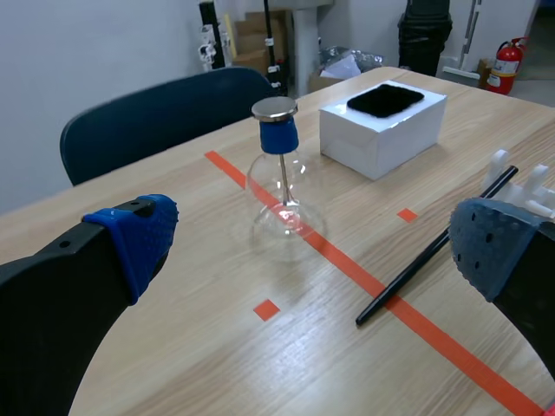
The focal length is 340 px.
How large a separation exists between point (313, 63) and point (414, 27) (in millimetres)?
660

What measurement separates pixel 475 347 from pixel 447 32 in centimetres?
235.4

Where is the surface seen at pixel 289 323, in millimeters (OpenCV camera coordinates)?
(8, 105, 327)

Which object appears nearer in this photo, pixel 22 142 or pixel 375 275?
pixel 375 275

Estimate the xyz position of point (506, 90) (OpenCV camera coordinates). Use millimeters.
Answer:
(1457, -797, 2170)

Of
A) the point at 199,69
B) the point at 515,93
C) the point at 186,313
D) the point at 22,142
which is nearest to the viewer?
the point at 186,313

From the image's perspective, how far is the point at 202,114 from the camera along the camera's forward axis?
2.239 ft

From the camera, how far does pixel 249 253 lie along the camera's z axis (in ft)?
1.318

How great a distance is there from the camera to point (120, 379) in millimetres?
298

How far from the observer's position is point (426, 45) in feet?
6.990

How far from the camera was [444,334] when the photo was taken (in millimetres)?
305

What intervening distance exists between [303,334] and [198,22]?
6.342ft

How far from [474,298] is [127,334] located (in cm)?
34.2

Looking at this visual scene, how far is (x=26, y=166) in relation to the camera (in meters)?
1.356

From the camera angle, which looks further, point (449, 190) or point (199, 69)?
point (199, 69)

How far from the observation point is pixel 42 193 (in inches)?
56.71

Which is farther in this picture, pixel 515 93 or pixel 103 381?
pixel 515 93

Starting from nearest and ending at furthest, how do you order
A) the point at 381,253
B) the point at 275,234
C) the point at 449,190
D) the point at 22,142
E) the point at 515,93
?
the point at 381,253 → the point at 275,234 → the point at 449,190 → the point at 22,142 → the point at 515,93

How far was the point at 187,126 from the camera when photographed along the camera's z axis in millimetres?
671

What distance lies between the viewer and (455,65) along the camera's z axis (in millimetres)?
2299

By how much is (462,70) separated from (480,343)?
2.497 m

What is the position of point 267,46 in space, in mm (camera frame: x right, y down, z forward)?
(-75, -969, 1956)

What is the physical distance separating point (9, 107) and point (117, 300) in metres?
1.546
